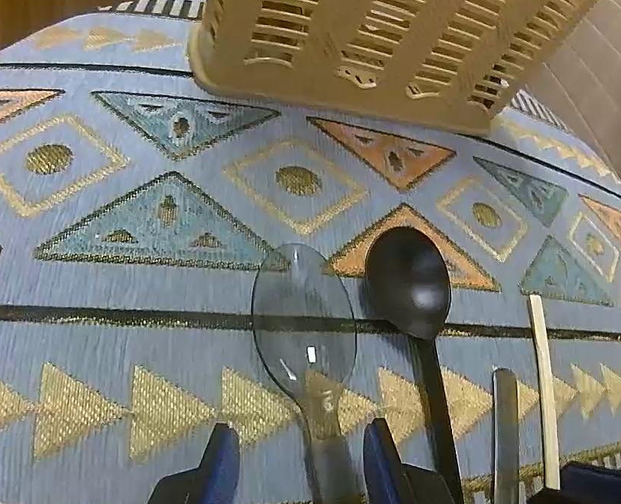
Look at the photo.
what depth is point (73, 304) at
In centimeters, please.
13.1 centimeters
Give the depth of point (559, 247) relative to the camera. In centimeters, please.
24.2 centimeters
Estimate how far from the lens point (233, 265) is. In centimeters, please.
15.9 centimeters
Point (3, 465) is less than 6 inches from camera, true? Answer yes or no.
yes
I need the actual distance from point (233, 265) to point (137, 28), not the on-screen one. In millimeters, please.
162 millimeters
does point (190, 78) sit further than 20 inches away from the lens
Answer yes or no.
no
